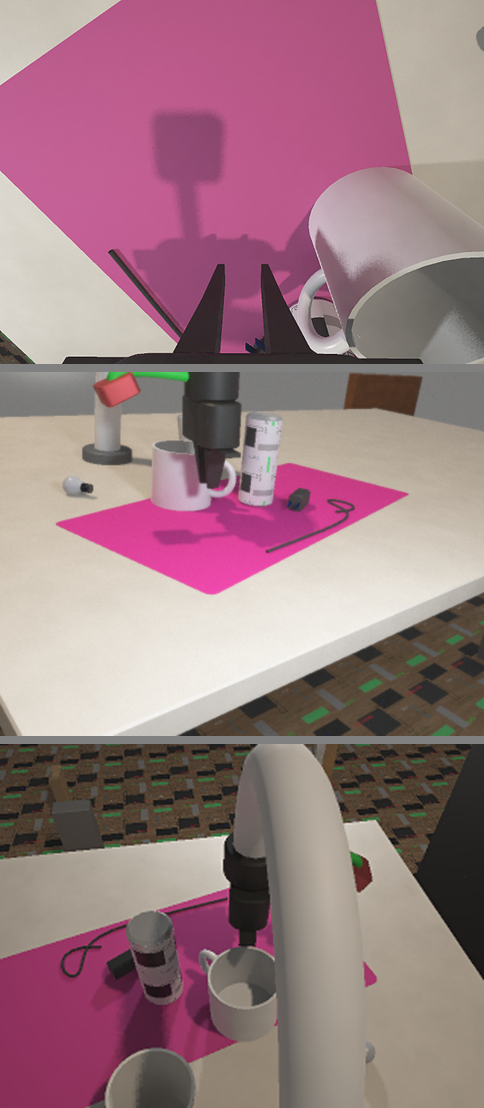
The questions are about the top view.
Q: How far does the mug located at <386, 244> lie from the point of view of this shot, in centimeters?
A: 11.4 centimeters.
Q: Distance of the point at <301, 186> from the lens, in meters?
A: 0.177 meters.
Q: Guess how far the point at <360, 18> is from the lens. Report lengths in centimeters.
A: 13.0 centimeters.
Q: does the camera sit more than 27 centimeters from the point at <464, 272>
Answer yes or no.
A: No.
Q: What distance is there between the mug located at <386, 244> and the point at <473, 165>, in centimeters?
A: 11.3 centimeters.
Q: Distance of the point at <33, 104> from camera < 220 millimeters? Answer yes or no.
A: Yes.
